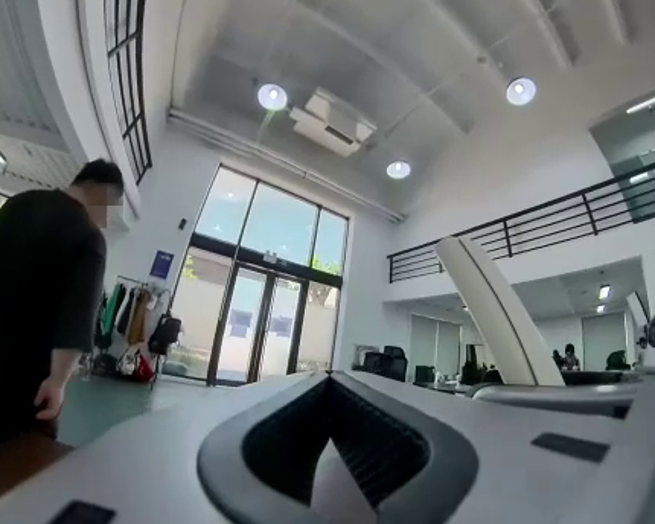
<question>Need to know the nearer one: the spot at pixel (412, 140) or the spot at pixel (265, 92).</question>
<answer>the spot at pixel (265, 92)</answer>
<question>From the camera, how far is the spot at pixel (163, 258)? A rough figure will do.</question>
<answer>about 9ft</answer>
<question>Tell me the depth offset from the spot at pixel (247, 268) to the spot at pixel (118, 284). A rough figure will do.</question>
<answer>about -4ft</answer>
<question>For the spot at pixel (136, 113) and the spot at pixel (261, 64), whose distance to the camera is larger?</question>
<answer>the spot at pixel (261, 64)</answer>
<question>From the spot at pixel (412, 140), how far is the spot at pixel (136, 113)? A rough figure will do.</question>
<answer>about 14ft</answer>
